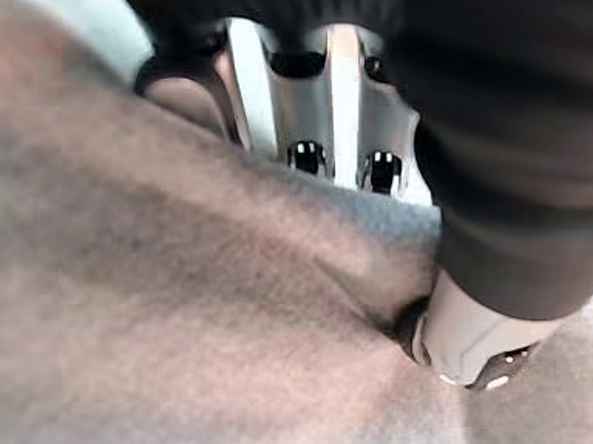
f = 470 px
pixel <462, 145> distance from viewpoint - 71 mm.
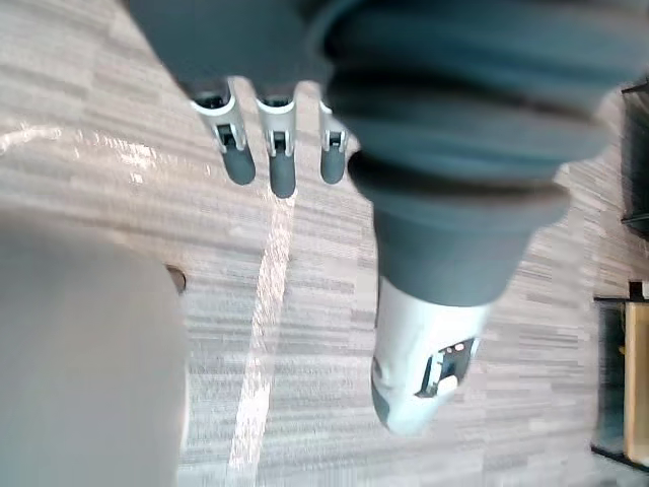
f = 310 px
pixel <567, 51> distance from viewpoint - 41 mm.
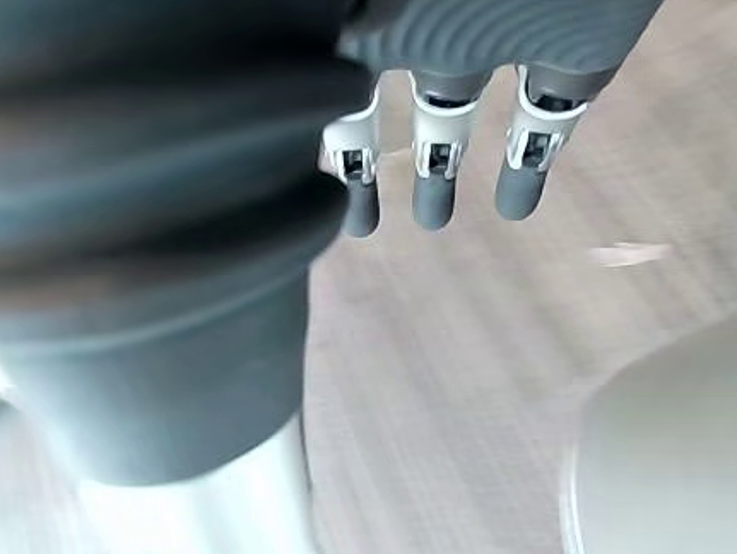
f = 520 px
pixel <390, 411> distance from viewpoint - 736 mm.
